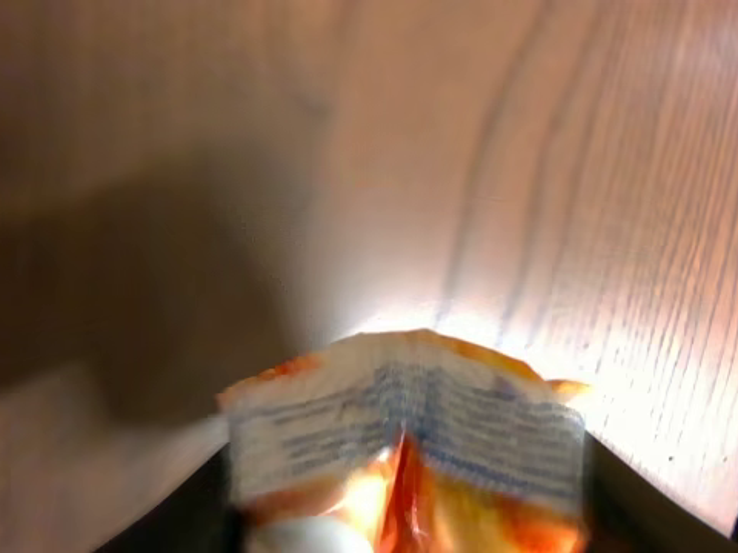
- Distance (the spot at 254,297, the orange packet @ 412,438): 76 millimetres.
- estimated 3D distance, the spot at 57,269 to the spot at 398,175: 90 millimetres.
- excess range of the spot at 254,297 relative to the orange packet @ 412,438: 65 millimetres.
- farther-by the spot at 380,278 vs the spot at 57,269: 32 millimetres.
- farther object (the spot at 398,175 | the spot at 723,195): The spot at 723,195.
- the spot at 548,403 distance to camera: 73 millimetres.
